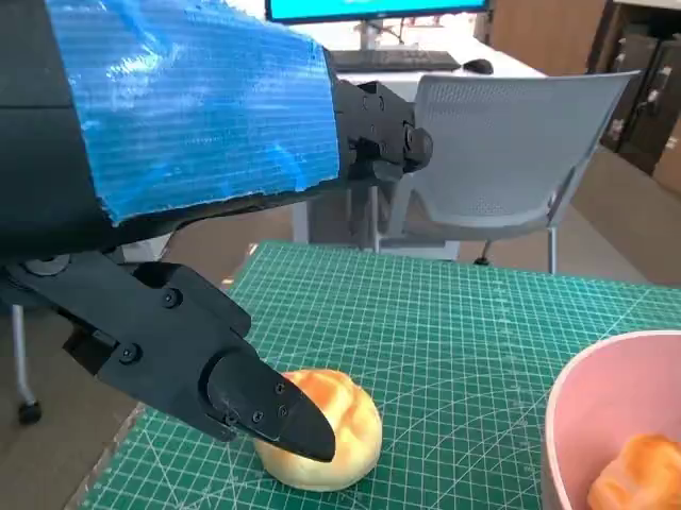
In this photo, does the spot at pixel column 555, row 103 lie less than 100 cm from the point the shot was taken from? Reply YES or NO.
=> YES
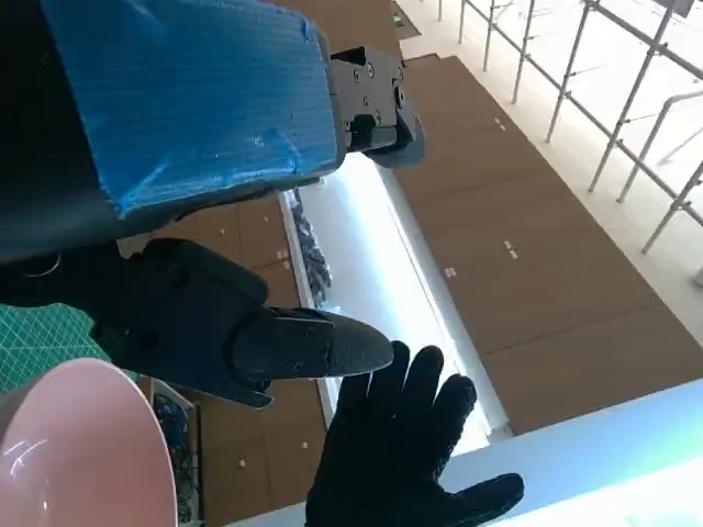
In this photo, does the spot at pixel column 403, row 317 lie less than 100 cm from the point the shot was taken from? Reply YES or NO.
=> NO
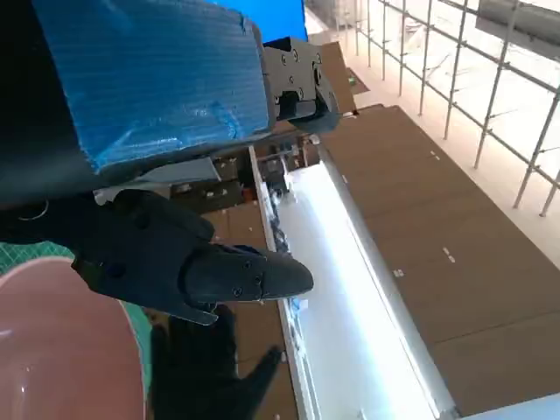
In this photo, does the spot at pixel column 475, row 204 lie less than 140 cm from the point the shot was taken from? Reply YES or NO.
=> NO
